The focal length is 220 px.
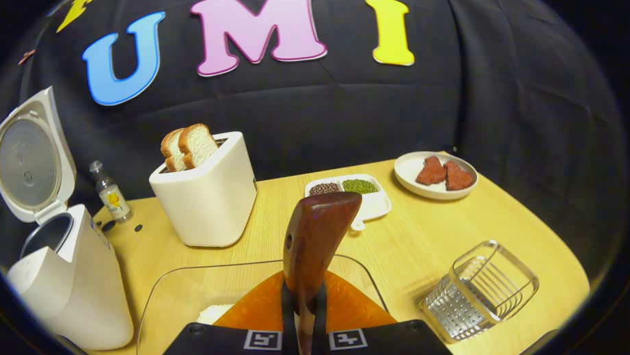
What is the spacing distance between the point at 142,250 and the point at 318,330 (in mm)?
440

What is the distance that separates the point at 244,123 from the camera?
1.774 ft

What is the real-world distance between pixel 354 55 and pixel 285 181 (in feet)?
1.451

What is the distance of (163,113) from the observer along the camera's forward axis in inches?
18.10

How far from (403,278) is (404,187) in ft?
0.804

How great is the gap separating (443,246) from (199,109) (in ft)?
2.088

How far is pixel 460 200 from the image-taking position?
1.200ft

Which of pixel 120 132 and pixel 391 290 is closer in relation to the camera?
pixel 391 290

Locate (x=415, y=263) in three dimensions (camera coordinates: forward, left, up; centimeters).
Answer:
(26.2, -14.4, -13.6)

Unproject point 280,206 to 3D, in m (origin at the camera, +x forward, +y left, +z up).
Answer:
(0.433, 0.069, -0.066)

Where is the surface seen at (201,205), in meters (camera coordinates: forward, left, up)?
(0.278, 0.162, -0.046)

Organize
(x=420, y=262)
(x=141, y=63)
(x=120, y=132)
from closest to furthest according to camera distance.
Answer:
(x=420, y=262) → (x=141, y=63) → (x=120, y=132)

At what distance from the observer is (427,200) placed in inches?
15.29

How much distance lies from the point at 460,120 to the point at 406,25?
0.477m

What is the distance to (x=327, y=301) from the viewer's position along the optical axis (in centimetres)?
9.2

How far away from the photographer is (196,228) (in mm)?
297

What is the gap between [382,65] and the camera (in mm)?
545

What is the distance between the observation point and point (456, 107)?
0.682 meters

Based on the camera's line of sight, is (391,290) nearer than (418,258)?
Yes

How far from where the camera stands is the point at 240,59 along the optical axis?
1.489 ft

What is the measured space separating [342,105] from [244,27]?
0.372 meters

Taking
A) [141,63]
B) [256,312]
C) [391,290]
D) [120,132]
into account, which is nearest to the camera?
[256,312]

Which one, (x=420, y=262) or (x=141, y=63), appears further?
(x=141, y=63)
